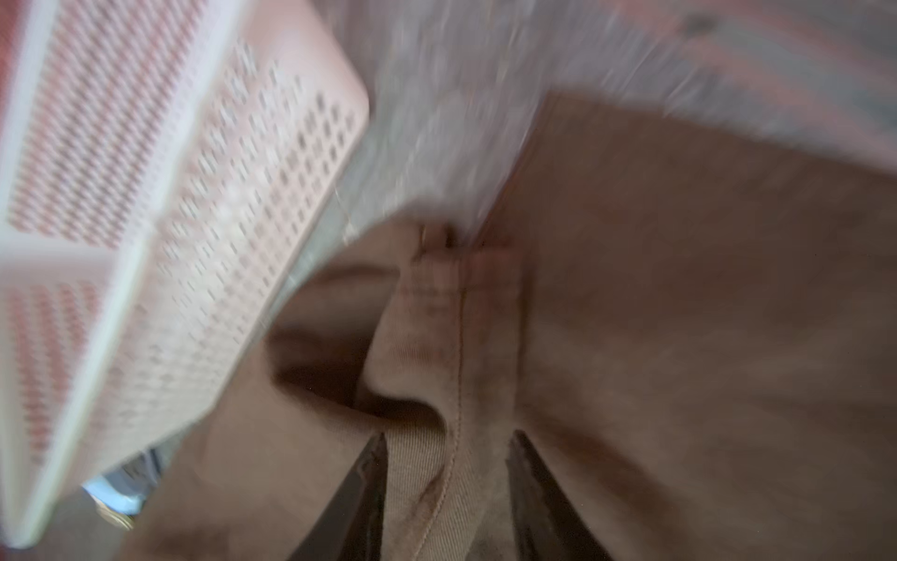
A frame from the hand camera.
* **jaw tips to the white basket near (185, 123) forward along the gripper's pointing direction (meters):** 0.051
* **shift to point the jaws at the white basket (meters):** left: 0.082 / up: 0.082
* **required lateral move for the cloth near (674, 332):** right
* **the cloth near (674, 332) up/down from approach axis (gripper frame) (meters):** up: 0.012
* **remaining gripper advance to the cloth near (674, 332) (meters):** 0.038
